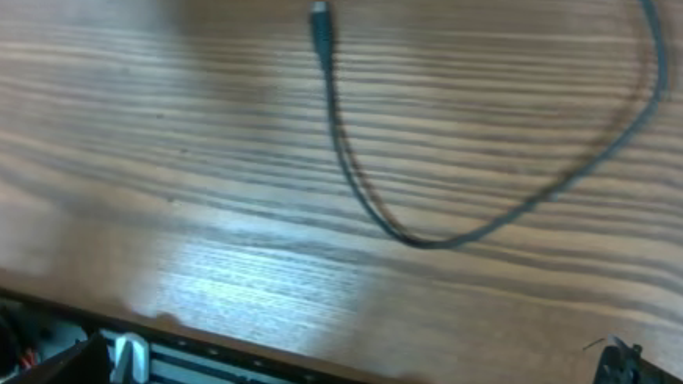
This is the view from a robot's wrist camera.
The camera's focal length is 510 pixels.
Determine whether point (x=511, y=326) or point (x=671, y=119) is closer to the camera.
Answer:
That would be point (x=671, y=119).
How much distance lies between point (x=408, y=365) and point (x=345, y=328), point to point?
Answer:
Around 0.048 m, point to point.
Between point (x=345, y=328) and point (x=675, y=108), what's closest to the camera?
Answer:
Point (x=675, y=108) is the nearer one.
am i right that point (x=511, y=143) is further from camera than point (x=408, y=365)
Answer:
Nope.
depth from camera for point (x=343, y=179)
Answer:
Maybe 0.324 m.
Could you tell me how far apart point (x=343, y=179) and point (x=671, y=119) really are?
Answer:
Approximately 0.183 m.
